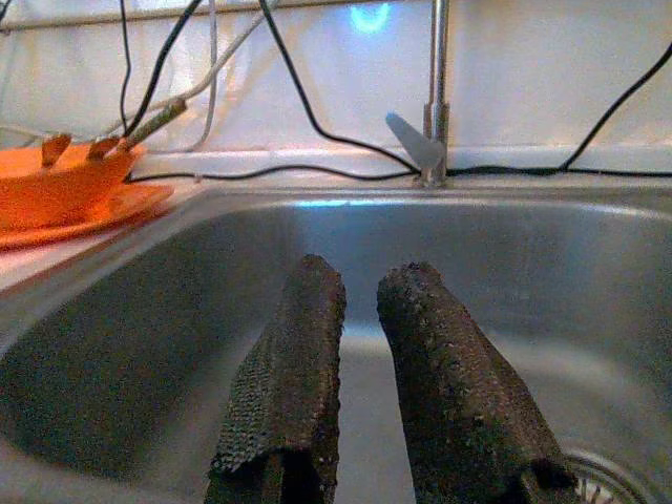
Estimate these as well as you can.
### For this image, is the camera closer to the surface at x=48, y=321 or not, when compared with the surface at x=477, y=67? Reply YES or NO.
YES

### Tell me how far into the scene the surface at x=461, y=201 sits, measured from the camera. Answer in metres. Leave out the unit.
0.422

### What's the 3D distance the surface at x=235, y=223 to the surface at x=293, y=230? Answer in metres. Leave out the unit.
0.061

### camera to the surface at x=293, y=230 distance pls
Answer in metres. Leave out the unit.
0.450

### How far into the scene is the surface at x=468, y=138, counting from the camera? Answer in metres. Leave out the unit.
0.491

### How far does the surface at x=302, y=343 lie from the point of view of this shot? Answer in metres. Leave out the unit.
0.068

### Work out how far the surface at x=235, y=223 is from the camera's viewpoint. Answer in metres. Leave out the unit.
0.429

